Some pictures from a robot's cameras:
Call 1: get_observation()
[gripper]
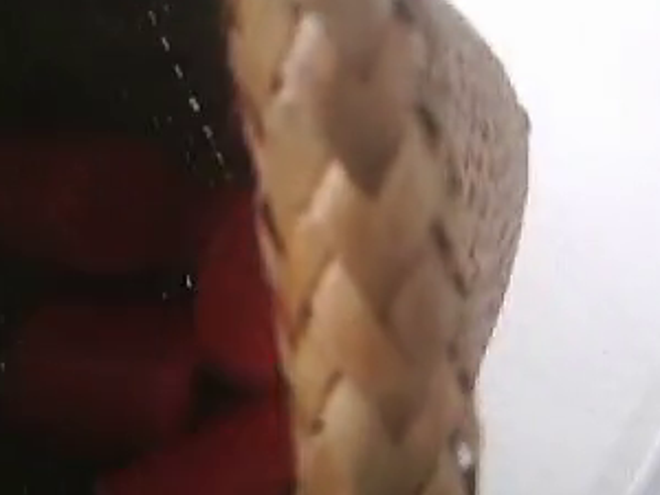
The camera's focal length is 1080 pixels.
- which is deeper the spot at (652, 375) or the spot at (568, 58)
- The spot at (568, 58).
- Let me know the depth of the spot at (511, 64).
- About 0.482 m.
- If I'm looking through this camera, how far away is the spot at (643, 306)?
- About 0.405 m.
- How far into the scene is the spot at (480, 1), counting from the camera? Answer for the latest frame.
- About 0.506 m.
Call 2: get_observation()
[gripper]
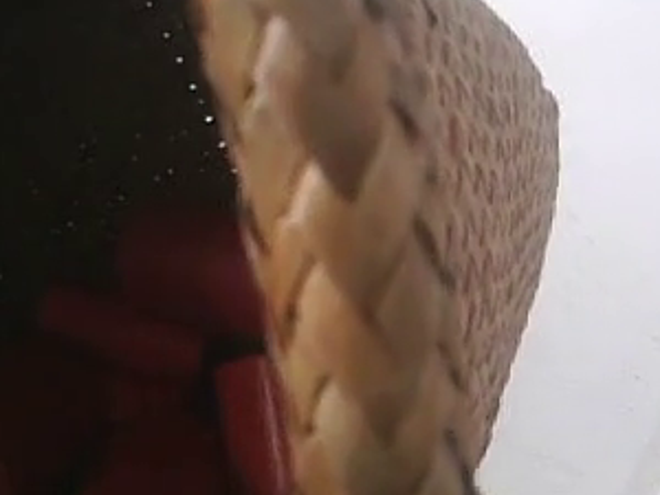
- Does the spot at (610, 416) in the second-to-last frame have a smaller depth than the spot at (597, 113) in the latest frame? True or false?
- True.
